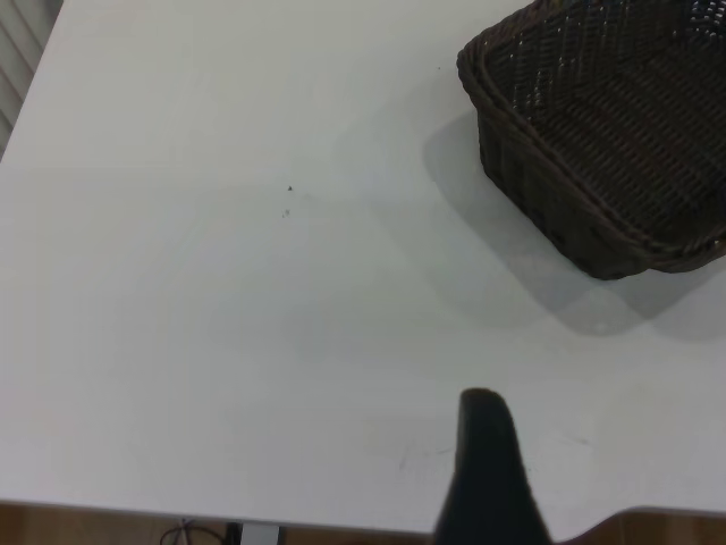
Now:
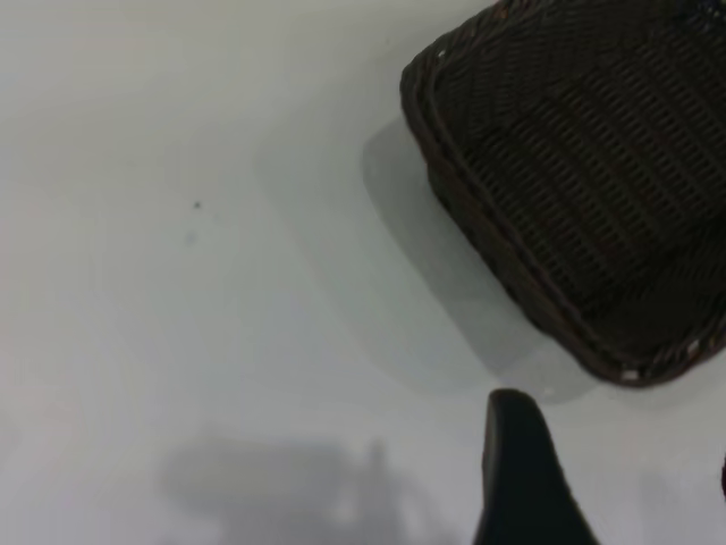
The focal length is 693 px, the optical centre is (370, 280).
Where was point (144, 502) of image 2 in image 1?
[252, 419]
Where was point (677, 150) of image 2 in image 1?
[693, 133]
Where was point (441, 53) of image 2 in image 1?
[486, 43]
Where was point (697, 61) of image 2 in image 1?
[701, 68]
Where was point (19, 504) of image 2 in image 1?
[146, 422]
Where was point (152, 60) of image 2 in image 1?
[251, 88]
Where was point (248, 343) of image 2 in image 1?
[336, 293]
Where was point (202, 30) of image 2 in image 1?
[290, 65]
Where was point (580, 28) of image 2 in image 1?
[598, 35]
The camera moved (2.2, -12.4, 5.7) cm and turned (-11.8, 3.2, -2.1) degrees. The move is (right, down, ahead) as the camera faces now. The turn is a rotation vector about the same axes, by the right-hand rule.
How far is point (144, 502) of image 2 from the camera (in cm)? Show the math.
In image 1: (252, 419)
Lens distortion: small
With the camera's turn undone = (252, 419) rotated by (11.8, -3.2, 2.1) degrees = (212, 270)
Parallax in y = 270 - 502 = -232 px
Pixels from centre = 270 - 280 = -10 px
Depth = (focal length · move down - pixels from centre · move ahead) / parallax = (693 · (-12.4) - (-10) · 5.7) / (-232) = (-8593.2 - (-57)) / (-232) = -8536.2 / (-232) = 36.8 cm
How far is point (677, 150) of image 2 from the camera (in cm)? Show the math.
In image 1: (693, 133)
Lens distortion: small
With the camera's turn undone = (693, 133) rotated by (11.8, -3.2, 2.1) degrees = (674, -7)
Parallax in y = -7 - 150 = -157 px
Pixels from centre = -7 - 280 = -287 px
Depth = (focal length · move down - pixels from centre · move ahead) / parallax = (693 · (-12.4) - (-287) · 5.7) / (-157) = (-8593.2 - (-1635.9)) / (-157) = -6957.3 / (-157) = 44.3 cm
